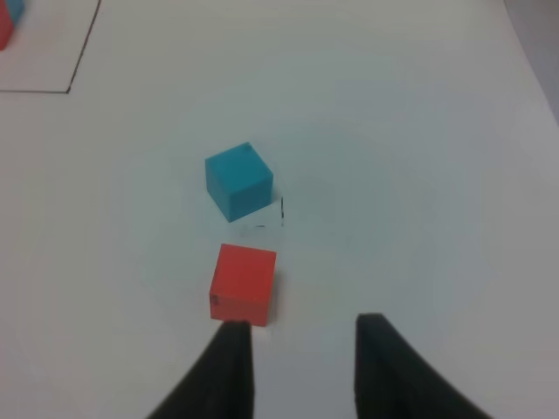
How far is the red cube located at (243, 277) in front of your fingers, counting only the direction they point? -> 0.220 m
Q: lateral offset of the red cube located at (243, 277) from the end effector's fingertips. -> 0.022 m to the left
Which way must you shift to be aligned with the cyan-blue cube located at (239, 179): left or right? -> Left
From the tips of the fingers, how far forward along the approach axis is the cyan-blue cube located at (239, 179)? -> 0.295 m
